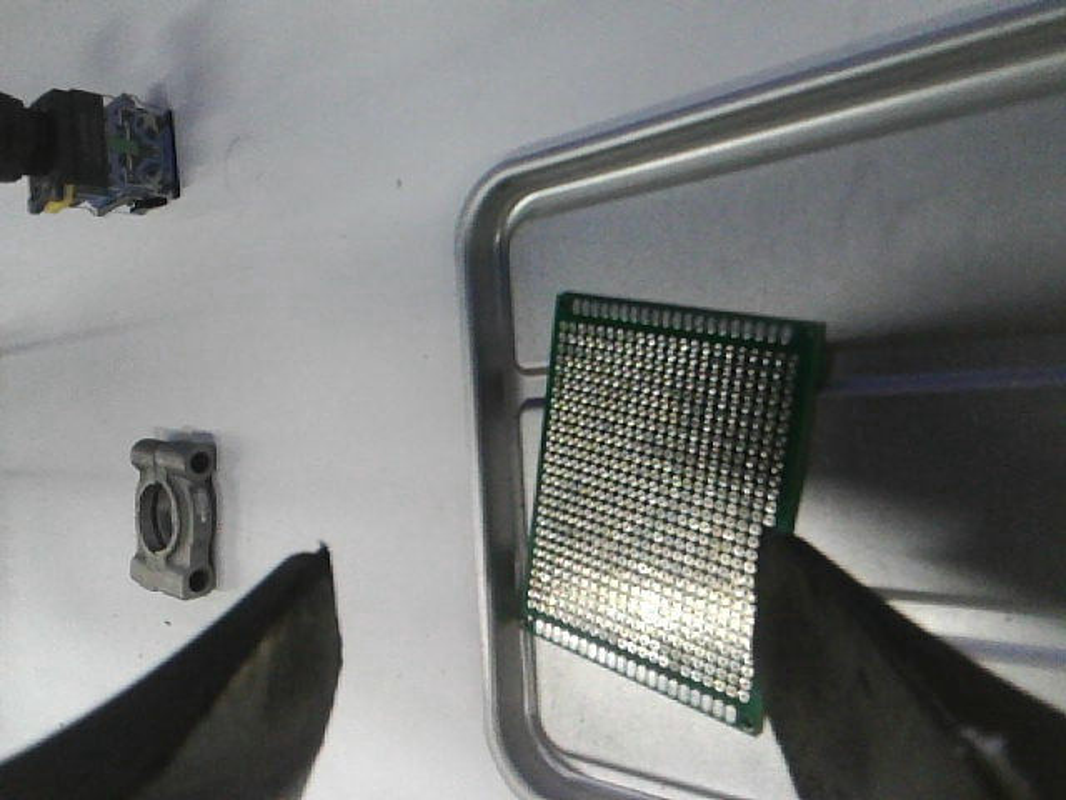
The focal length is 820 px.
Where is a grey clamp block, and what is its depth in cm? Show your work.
Position in the image: (175, 490)
Edge pixels: (172, 595), (174, 442)
Apparent size = √((174 - 172)² + (595 - 442)²) = 153 px
True size ≈ 5.3 cm
Depth = focal length · true size / apparent size = 820 · 5.3 / 153 = 28.4 cm
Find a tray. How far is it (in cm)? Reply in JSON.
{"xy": [875, 195], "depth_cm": 14.4}
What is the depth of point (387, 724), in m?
0.233
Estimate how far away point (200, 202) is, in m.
0.285
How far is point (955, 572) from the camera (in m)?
0.137
